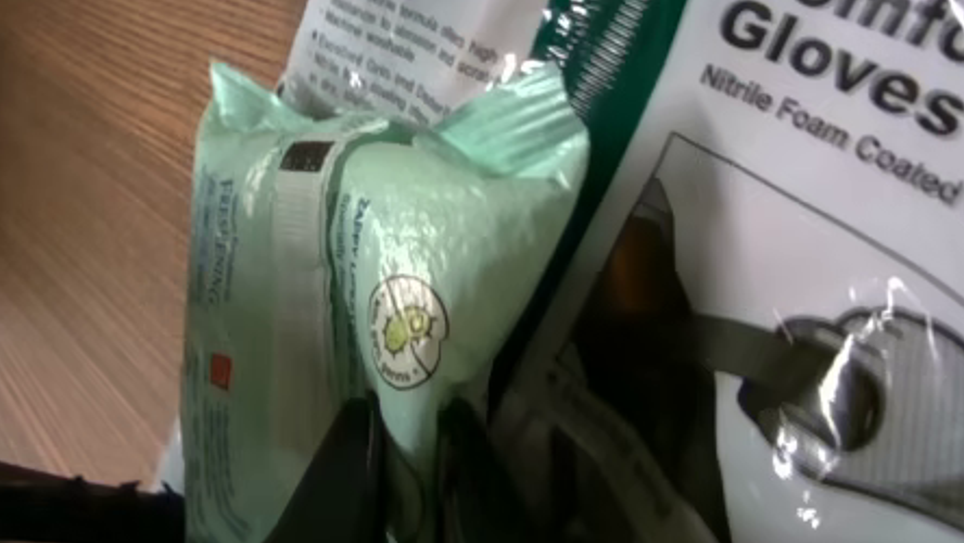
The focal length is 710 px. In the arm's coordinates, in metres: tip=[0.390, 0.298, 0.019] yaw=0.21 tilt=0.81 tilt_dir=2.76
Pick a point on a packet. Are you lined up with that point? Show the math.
Packet: pixel (376, 229)
Where the gripper would land if it went straight down: (488, 398)
Gap right in the image: about 0.001 m
Gap up in the image: about 0.028 m
Image right, in the arm's axes = (cos(yaw), sin(yaw)) = (cos(0.21), sin(0.21)) = (0.978, 0.208)
Image up, in the arm's axes = (-sin(yaw), cos(yaw)) = (-0.208, 0.978)
Move = gap right * image right + gap up * image up = 0.001 * (0.978, 0.208) + 0.028 * (-0.208, 0.978) = (-0.005, 0.028) m
Goal = tip + move = (0.390, 0.298) + (-0.005, 0.028) = (0.385, 0.326) m
Length of the move = sqrt((-0.005)^2 + 0.028^2) = 0.028 m
Lined up (within 0.02 m)? 0.028 >= 0.02, so no
